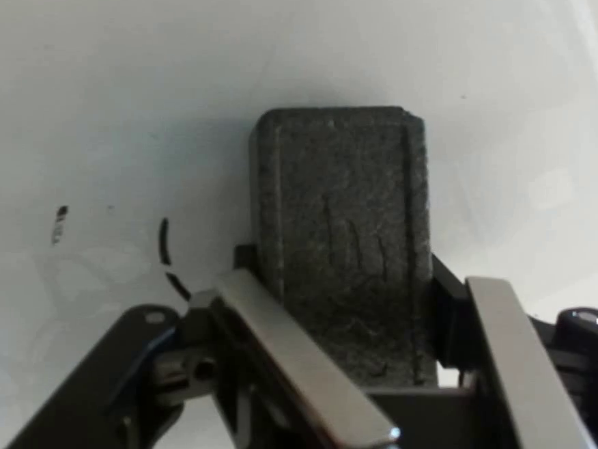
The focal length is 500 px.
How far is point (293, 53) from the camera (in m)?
0.167
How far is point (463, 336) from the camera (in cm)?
13.2
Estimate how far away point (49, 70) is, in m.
0.162
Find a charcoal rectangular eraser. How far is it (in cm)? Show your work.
Position in the image: (338, 169)
Endpoints: (258, 250), (429, 244)
Size in the image = √((429 - 258)² + (250 - 244)²) = 171 px
Real size ≈ 4.8 cm
Distance = focal length × real size / size in the image = 500 × 4.8 / 171 = 14.0 cm
